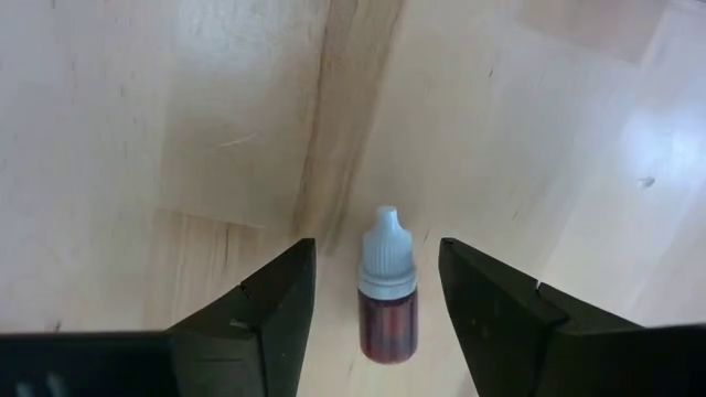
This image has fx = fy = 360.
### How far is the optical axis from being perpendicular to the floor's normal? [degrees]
71 degrees

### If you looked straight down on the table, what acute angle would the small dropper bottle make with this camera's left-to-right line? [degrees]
89 degrees

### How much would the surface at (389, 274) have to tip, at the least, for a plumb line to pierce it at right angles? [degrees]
24 degrees

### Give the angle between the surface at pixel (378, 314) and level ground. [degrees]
21 degrees

